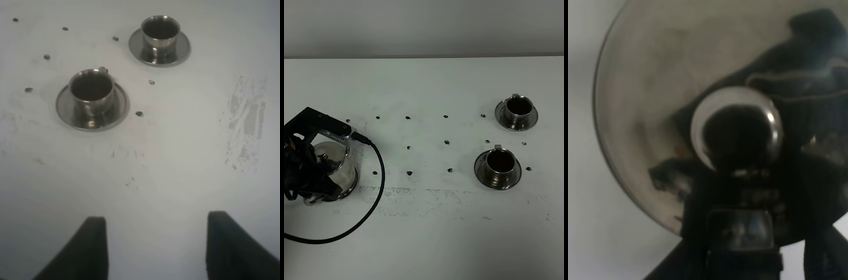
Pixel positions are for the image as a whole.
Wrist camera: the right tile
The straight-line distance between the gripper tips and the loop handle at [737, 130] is 4.3 cm.
